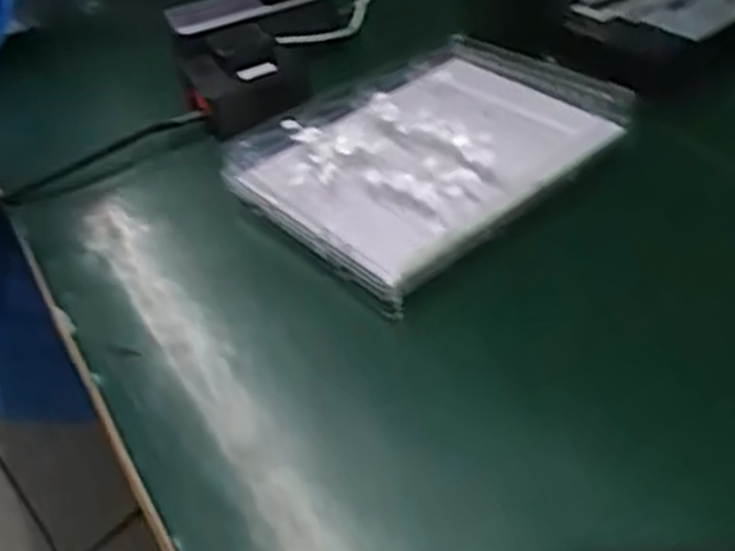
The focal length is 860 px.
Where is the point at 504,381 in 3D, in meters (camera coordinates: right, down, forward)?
(0.079, 0.061, 0.496)

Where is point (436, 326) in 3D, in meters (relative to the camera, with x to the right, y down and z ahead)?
(0.038, 0.028, 0.465)

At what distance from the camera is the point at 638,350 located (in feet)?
1.686

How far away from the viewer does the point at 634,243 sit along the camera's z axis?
494 mm

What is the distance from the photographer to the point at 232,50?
26.04 inches

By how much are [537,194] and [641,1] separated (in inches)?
10.89

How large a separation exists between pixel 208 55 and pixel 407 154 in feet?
0.727

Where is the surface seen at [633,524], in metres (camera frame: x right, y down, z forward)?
(0.168, 0.157, 0.540)

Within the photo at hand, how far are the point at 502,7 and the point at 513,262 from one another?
1.307ft

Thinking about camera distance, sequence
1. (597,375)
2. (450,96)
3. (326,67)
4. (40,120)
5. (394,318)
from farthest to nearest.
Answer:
(40,120) > (326,67) > (450,96) > (597,375) > (394,318)

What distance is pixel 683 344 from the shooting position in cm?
51.8

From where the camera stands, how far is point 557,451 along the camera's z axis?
1.714ft

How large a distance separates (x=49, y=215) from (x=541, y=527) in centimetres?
38.4

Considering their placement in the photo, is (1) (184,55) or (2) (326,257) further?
(1) (184,55)

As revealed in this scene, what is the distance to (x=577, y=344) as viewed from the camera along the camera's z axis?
1.648 ft

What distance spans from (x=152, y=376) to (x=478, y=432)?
0.188m

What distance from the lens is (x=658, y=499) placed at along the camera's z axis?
0.541 m

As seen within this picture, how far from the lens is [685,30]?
64.5cm

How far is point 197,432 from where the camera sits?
0.420 meters

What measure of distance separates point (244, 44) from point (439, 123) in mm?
199

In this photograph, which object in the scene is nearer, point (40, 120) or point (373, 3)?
point (373, 3)

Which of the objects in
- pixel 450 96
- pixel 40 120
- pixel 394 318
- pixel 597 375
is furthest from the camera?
pixel 40 120

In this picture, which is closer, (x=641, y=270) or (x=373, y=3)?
(x=641, y=270)
